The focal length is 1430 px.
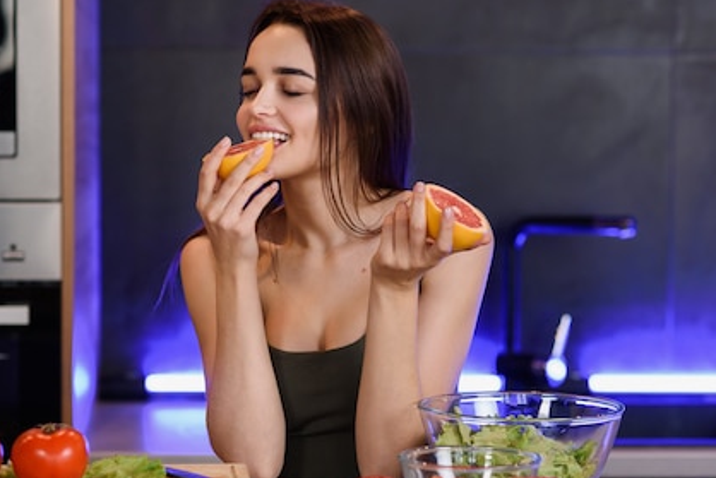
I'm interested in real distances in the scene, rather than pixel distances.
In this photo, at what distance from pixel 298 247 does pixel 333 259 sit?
8 centimetres

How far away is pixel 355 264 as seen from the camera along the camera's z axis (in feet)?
8.39

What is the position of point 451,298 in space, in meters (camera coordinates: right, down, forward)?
(0.15, 0.10, 2.35)

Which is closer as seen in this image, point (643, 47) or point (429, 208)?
point (429, 208)

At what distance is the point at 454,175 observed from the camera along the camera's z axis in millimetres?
3859

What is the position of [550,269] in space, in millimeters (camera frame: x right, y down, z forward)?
(519, 83, 3874)

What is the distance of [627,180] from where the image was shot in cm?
387

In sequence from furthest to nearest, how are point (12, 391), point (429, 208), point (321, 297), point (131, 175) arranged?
1. point (131, 175)
2. point (12, 391)
3. point (321, 297)
4. point (429, 208)

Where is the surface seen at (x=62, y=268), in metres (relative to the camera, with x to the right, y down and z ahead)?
(-0.68, 0.07, 3.28)

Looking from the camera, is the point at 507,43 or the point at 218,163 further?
the point at 507,43

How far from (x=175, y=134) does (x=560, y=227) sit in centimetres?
104

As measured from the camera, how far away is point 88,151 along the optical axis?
3567 mm

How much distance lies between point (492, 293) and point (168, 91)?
1021mm

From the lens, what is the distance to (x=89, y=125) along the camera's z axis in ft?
11.8

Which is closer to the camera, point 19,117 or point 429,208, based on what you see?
point 429,208

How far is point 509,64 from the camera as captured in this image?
12.6 ft

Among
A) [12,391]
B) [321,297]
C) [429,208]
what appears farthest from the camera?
[12,391]

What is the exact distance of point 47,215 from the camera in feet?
10.7

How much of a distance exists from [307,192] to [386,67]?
259mm

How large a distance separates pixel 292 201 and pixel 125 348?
142 cm

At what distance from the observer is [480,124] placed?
385 centimetres

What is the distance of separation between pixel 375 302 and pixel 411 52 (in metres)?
1.76

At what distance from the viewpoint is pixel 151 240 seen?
3.83 meters
